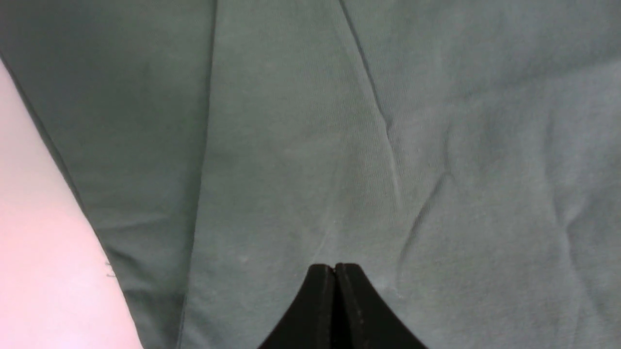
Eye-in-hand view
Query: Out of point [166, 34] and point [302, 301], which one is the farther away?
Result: point [166, 34]
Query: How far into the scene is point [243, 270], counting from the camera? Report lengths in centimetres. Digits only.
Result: 17.5
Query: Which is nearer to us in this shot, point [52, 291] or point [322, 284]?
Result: point [322, 284]
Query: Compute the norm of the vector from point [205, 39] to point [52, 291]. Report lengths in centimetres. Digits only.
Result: 12.5
